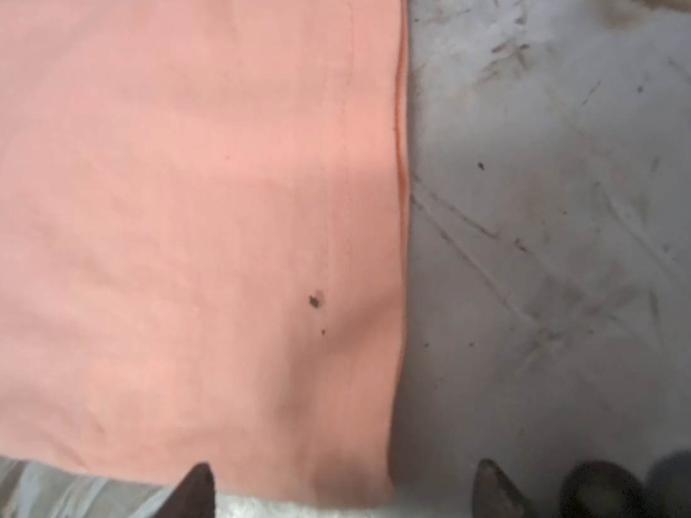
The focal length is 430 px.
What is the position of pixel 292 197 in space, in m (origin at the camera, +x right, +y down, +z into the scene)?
(-0.015, -0.016, 0.117)

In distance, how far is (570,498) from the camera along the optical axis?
101 mm

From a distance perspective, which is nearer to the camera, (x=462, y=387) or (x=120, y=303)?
(x=462, y=387)

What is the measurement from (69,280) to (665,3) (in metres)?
0.176

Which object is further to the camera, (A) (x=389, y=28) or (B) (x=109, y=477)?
(B) (x=109, y=477)

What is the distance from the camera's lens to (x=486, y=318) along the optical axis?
0.107 metres

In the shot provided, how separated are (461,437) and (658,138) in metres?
0.081

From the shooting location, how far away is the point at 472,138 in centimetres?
10.8

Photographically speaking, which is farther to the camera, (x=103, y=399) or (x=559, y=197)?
(x=103, y=399)

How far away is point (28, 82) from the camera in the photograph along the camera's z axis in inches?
5.35

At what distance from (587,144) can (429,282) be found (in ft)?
0.160

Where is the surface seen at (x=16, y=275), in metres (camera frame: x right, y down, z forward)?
(-0.106, 0.005, 0.138)

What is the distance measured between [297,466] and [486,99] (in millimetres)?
104

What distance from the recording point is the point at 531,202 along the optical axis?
10.4 cm

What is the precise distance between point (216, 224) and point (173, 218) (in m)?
0.014

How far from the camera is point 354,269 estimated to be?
0.374 feet

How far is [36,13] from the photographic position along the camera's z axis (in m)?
0.135

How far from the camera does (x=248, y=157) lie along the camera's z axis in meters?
0.119

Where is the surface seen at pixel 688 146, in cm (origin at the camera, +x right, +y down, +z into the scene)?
(7.8, -2.4, 9.7)

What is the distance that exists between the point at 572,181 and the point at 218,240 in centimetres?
9.4

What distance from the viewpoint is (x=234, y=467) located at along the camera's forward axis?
0.403 feet
